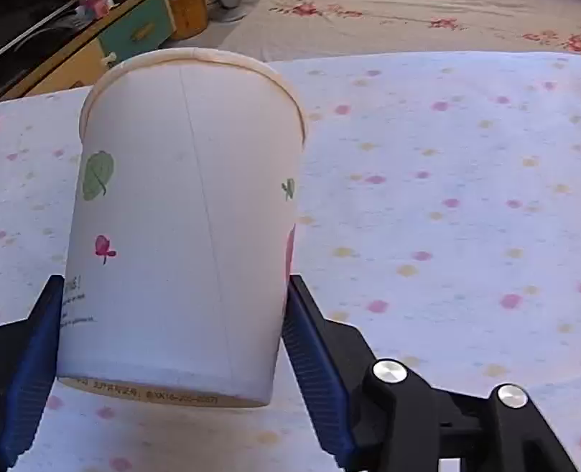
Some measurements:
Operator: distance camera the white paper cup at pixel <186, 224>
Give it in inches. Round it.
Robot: 4 inches
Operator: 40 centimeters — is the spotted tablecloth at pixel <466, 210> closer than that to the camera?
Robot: Yes
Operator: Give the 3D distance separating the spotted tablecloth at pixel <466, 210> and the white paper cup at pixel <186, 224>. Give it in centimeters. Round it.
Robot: 20 centimeters
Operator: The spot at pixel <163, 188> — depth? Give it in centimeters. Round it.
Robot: 10 centimeters
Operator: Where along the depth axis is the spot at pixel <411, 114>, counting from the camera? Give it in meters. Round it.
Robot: 0.29 meters
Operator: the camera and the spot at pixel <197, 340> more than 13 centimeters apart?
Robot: No
